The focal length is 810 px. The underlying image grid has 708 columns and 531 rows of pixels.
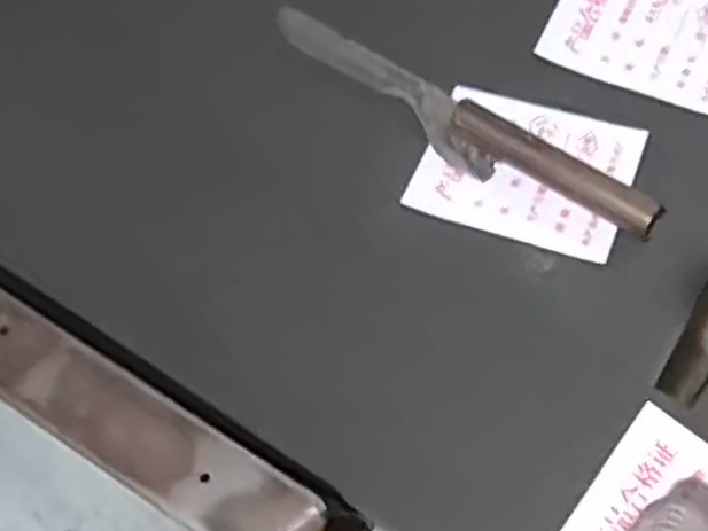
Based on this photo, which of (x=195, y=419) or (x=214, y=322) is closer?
(x=195, y=419)

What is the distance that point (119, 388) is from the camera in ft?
1.23

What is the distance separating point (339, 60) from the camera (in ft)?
1.42

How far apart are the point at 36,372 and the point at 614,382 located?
249 millimetres

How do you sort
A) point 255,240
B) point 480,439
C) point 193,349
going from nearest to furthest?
point 480,439 < point 193,349 < point 255,240

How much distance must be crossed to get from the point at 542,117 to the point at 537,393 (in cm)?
14.0

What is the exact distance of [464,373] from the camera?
380mm

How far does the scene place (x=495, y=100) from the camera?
409mm

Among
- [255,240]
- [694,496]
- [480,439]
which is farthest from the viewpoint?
[255,240]

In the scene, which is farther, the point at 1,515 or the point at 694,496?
the point at 1,515

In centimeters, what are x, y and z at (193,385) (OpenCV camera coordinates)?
(-6.9, 5.4, 38.8)

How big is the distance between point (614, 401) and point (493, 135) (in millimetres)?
138

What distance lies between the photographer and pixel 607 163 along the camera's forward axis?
38.4 centimetres

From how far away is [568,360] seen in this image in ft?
1.19

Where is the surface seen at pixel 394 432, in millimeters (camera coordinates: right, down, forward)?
(19, 76, 371)

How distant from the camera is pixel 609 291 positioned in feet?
1.19

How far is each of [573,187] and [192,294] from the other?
0.643ft

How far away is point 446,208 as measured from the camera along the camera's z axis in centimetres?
39.5

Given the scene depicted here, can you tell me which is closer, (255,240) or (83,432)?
(83,432)

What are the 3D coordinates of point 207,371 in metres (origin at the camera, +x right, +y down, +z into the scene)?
(-0.064, 0.049, 0.396)

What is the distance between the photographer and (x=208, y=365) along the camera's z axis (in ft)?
1.31

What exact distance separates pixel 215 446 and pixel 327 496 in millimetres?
50

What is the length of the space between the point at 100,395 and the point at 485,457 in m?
0.17
